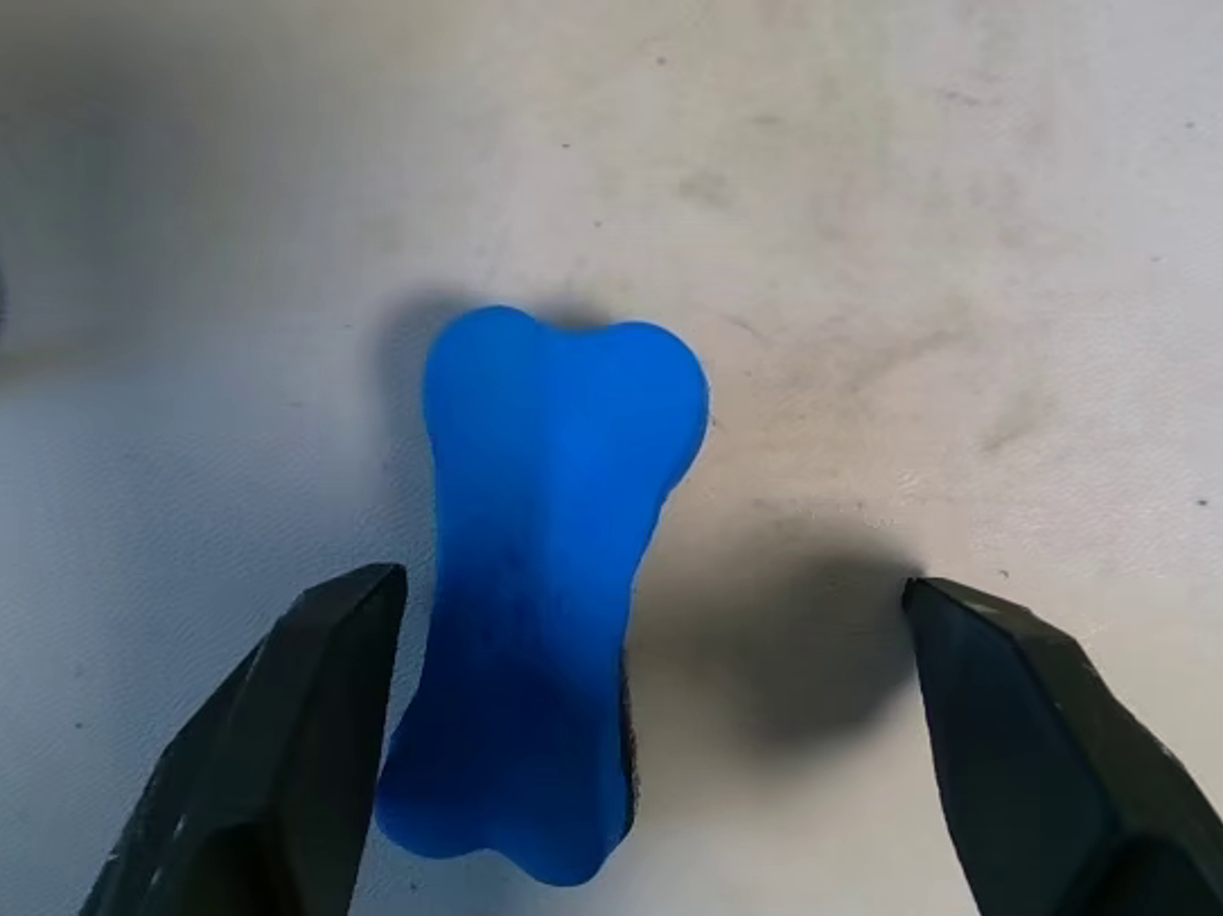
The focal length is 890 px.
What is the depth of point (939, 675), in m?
0.114
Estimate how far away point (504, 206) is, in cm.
12.2
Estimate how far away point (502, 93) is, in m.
0.119
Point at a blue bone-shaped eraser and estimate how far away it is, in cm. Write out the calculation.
Location: (540, 587)
Edges: (512, 860), (574, 329)
Apparent span = sqrt((574 - 512)**2 + (860 - 329)**2) = 535 px
Actual span ~ 6.9 cm
Depth = focal length * actual span / apparent span = 890 * 6.9 / 535 = 11.5 cm
